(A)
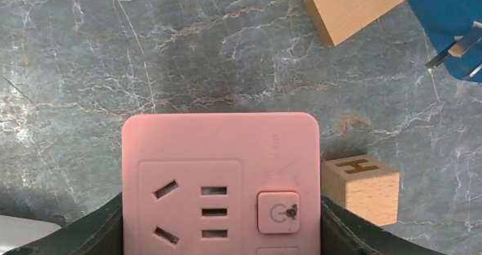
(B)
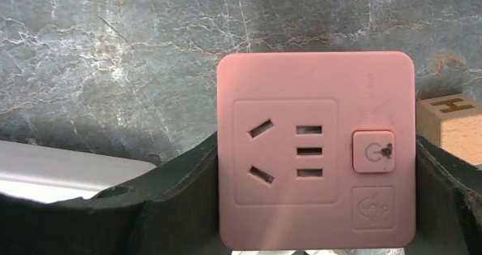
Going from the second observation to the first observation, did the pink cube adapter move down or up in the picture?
down
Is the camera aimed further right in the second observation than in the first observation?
no
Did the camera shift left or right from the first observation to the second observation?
left
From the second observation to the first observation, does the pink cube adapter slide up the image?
no
